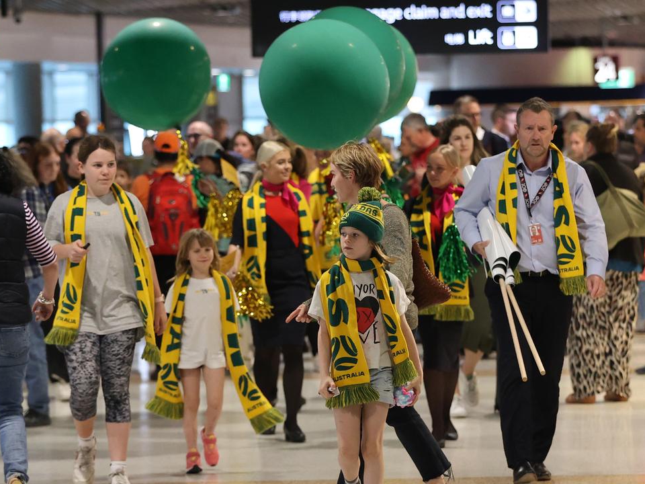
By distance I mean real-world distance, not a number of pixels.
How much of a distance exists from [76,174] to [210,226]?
6.43 ft

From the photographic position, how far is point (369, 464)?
9.17 metres

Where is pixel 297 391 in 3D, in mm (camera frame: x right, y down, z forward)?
(-147, 896, 14148)

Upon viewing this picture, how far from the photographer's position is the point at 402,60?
1339 centimetres

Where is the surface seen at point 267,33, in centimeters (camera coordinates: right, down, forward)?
(-41, -158, 1789)

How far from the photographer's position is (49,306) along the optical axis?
11266 mm

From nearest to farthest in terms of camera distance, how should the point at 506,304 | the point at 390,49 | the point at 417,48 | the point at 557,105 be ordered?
the point at 506,304
the point at 390,49
the point at 417,48
the point at 557,105

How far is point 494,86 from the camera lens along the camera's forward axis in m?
57.2

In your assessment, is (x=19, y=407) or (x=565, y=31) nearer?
(x=19, y=407)

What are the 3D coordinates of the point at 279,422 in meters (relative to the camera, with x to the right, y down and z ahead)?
(-0.23, 0.98, 12.78)

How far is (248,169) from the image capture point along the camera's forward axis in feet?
66.3

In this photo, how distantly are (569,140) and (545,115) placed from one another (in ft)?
25.2

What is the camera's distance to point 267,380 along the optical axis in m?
14.6

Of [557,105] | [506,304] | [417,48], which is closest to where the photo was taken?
[506,304]

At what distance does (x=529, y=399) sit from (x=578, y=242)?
814 millimetres

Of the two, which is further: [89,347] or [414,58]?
[414,58]

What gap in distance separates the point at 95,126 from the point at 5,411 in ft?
141

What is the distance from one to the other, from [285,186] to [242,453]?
1.73 m

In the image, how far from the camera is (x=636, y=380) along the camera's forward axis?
18.5 meters

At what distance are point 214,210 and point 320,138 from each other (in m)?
3.95

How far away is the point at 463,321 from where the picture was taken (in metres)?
13.8

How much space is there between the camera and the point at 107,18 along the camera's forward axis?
47419 mm

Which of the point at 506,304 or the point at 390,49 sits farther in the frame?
the point at 390,49
